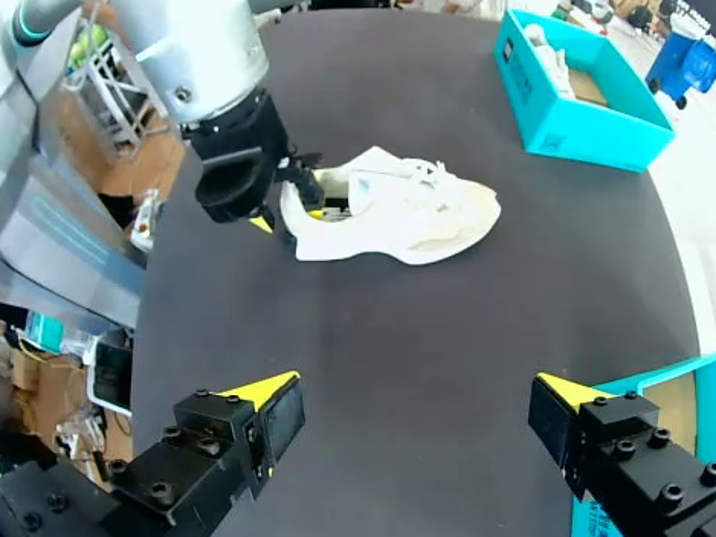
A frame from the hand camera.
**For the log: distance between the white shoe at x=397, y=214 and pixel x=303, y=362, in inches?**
8.5 inches

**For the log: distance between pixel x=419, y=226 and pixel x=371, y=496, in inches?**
13.4 inches

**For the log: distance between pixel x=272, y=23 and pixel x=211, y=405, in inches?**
40.4 inches

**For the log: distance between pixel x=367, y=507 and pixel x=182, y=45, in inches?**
19.2 inches

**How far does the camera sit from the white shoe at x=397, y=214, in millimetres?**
354 millimetres

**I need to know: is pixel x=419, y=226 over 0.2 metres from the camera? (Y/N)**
Y

